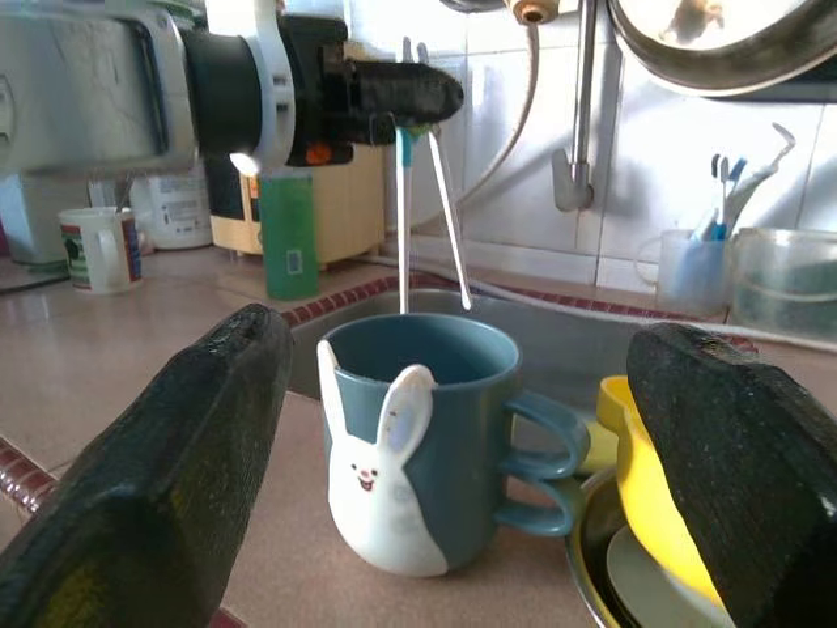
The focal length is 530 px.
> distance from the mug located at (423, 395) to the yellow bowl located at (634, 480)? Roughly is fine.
Roughly 8 centimeters in a straight line.
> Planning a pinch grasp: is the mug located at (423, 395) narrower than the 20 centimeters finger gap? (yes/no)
yes
